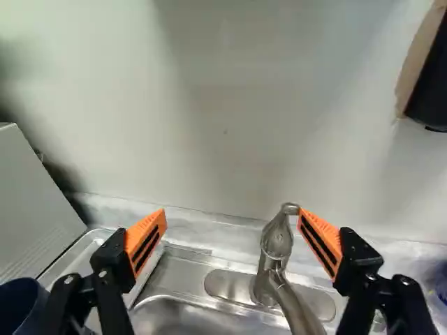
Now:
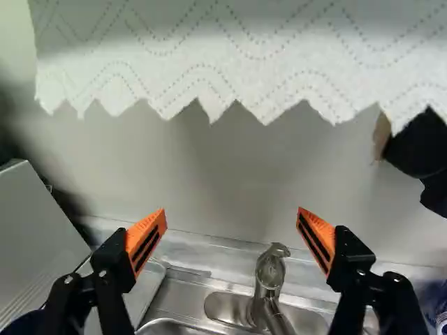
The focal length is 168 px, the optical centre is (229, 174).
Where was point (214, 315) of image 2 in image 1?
[215, 292]
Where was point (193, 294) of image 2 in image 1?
[192, 271]
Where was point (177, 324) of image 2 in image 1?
[175, 301]
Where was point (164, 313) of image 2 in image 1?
[162, 289]
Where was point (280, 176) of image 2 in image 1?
[289, 140]
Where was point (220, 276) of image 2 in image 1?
[221, 254]
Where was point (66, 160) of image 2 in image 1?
[60, 129]
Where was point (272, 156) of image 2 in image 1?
[281, 117]
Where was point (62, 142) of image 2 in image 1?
[55, 108]
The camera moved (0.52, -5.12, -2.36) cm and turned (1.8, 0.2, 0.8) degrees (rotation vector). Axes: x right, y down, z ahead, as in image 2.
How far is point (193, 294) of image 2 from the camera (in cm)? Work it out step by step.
Match in image 1: (192, 271)
Lens distortion: small
Without the rotation = (192, 271) rotated by (-1.8, -0.2, -0.8) degrees = (192, 279)
Parallax in y = 279 - 294 = -15 px
Pixels from centre = 279 - 174 = 105 px
Depth = (focal length × move down - pixels from centre × move ahead) / parallax = (168 × (-5.12) - 105 × (-2.36)) / (-15) = (-860.16 - (-247.8)) / (-15) = -612.36 / (-15) = 40.8 cm
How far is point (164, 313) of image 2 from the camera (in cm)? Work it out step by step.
Match in image 1: (162, 289)
Lens distortion: small
Without the rotation = (162, 289) rotated by (-1.8, -0.2, -0.8) degrees = (161, 298)
Parallax in y = 298 - 313 = -15 px
Pixels from centre = 298 - 174 = 124 px
Depth = (focal length × move down - pixels from centre × move ahead) / parallax = (168 × (-5.12) - 124 × (-2.36)) / (-15) = (-860.16 - (-292.64)) / (-15) = -567.52 / (-15) = 37.8 cm
